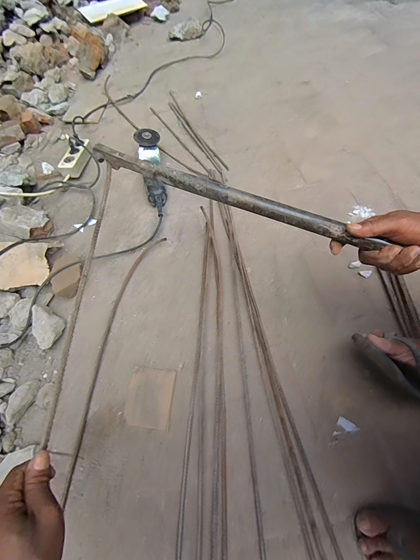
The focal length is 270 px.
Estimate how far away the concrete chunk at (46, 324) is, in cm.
63.2
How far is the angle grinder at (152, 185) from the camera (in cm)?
82.2
